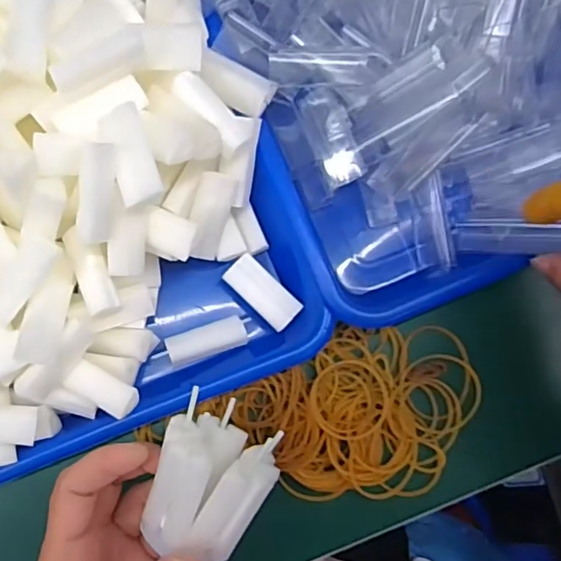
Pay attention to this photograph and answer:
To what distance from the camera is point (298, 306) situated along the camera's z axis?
322 mm

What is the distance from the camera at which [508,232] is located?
0.355m

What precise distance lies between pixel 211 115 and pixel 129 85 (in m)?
0.043

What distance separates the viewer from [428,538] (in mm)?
421

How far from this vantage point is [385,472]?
0.324m

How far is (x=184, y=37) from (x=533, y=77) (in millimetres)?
186

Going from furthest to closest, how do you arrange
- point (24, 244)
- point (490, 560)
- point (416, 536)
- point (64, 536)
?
point (490, 560) > point (416, 536) > point (24, 244) > point (64, 536)

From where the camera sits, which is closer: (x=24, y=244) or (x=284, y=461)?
(x=24, y=244)

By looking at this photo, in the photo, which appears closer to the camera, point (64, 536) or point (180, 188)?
point (64, 536)

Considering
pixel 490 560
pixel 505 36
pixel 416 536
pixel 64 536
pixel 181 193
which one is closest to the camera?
pixel 64 536

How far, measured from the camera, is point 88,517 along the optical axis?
9.18 inches

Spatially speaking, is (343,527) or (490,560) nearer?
(343,527)

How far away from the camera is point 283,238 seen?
0.326 metres

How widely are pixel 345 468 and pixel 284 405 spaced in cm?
4.9

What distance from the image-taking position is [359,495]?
31.8 centimetres

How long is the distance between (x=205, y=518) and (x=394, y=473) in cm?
14.5

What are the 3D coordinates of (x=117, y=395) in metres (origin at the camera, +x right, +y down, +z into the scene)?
(-0.084, 0.059, 0.264)

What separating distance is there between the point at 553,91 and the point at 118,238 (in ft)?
0.784

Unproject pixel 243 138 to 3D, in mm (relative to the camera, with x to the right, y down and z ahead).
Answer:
(-23, -69, 290)

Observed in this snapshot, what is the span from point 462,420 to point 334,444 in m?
0.079

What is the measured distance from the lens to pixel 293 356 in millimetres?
313

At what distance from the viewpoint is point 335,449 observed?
0.312 metres

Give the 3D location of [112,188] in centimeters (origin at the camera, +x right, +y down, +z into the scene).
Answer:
(-8.0, -4.2, 25.3)
